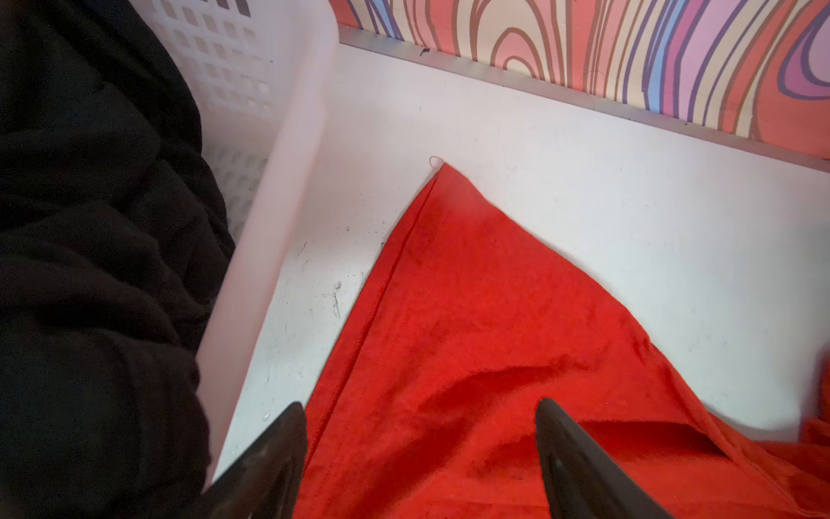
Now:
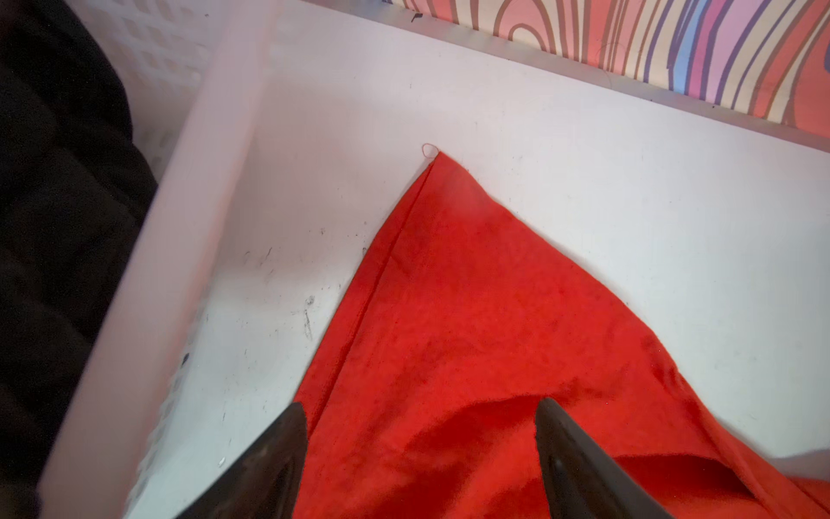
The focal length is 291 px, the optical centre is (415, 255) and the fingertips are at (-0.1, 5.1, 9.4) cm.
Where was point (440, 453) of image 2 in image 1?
[447, 413]
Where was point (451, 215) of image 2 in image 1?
[454, 216]
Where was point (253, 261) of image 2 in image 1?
[292, 252]
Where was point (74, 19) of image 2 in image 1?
[171, 65]
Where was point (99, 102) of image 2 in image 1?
[179, 126]
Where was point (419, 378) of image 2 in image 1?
[428, 351]
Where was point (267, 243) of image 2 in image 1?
[303, 237]
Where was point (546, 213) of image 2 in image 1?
[536, 214]
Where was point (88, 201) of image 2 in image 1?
[181, 199]
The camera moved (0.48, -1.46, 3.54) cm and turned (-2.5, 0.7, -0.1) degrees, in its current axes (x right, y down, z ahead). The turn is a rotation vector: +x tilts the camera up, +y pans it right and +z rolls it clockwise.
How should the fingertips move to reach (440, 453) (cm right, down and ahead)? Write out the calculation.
In image 1: (447, 413)
Lens distortion: small
Without the rotation = (447, 413) rotated by (2.5, -0.7, 0.1) degrees = (442, 397)
Disparity in y = 397 - 453 = -56 px
Pixels from centre = 397 - 255 = 142 px
Depth = (focal length × move down - pixels from centre × move ahead) / disparity = (291 × (-1.46) - 142 × 3.54) / (-56) = (-424.86 - 502.68) / (-56) = -927.54 / (-56) = 16.6 cm
Right of the camera ≈ 1.4 cm
Down from the camera ≈ 10.6 cm
From the fingertips = (right, down, depth) - fingertips = (1.4, 10.6, 16.6) - (-0.1, 5.1, 9.4) = (1.5, 5.5, 7.2) cm
Between the fingers? no
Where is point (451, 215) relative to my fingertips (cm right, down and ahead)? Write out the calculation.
In image 1: (454, 216)
Lens distortion: small, but non-square pixels can throw off triangulation
Estimated depth ≈ 19.9 cm
Right of the camera ≈ 2.5 cm
Down from the camera ≈ -2.5 cm
From the fingertips = (right, down, depth) - fingertips = (2.5, -2.5, 19.9) - (-0.1, 5.1, 9.4) = (2.6, -7.6, 10.5) cm
Between the fingers? no
